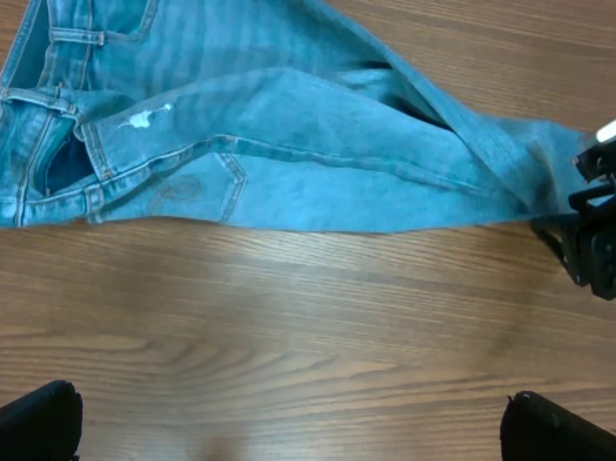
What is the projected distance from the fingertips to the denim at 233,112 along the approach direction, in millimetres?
Approximately 347 millimetres
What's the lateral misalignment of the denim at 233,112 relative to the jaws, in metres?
0.056 metres to the left
